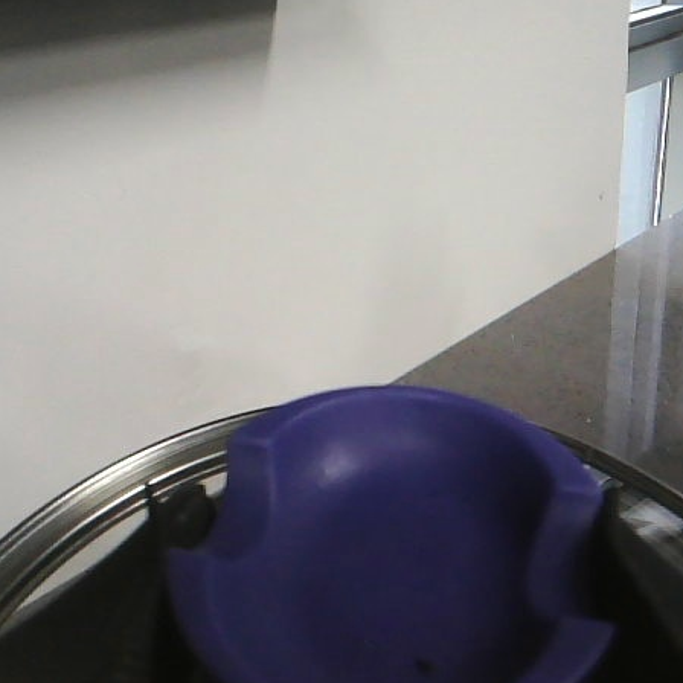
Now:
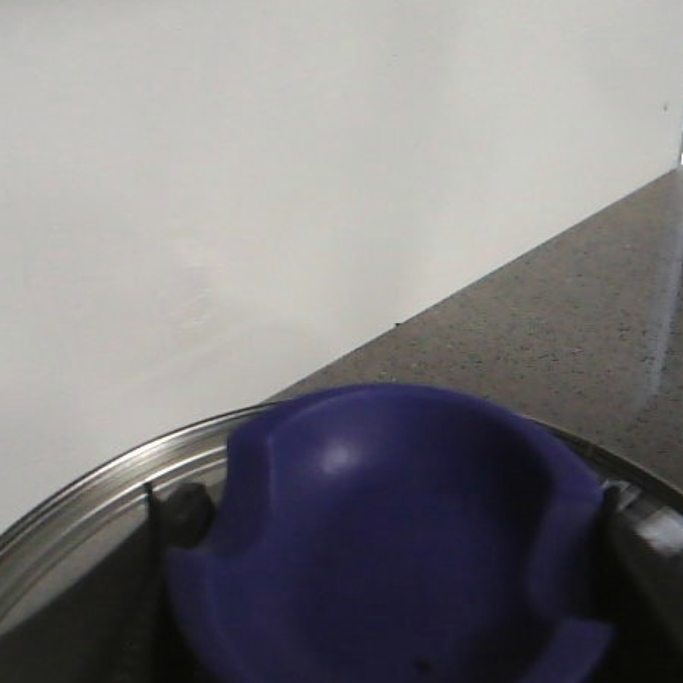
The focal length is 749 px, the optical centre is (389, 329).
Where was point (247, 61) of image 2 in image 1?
[230, 186]
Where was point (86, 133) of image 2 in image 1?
[103, 249]
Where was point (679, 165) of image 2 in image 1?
[623, 243]
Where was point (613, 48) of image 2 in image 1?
[546, 151]
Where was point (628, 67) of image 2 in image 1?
[562, 165]
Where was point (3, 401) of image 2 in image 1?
[36, 466]
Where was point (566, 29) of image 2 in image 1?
[501, 140]
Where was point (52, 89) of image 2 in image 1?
[78, 218]
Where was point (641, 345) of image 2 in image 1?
[580, 401]
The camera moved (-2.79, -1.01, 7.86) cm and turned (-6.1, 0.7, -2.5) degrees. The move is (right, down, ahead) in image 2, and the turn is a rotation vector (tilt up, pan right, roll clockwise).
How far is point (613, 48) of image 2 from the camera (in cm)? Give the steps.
Same point in image 1: (546, 151)
Lens distortion: small
Corrected for the turn = (546, 151) rotated by (6.1, -0.7, 2.5) degrees = (551, 72)
Parallax in x = 551 - 613 = -62 px
Pixels from centre = 551 - 389 = 162 px
Depth = (focal length * move right - pixels from centre * move ahead) / parallax = (749 * (-2.79) - 162 * 7.86) / (-62) = (-2089.71 - 1273.32) / (-62) = -3363.03 / (-62) = 54.2 cm
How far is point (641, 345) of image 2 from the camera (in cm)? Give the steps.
Same point in image 1: (580, 401)
Lens distortion: small
Corrected for the turn = (580, 401) rotated by (6.1, -0.7, 2.5) degrees = (568, 329)
Parallax in x = 568 - 641 = -73 px
Pixels from centre = 568 - 389 = 179 px
Depth = (focal length * move right - pixels from centre * move ahead) / parallax = (749 * (-2.79) - 179 * 7.86) / (-73) = (-2089.71 - 1406.94) / (-73) = -3496.65 / (-73) = 47.9 cm
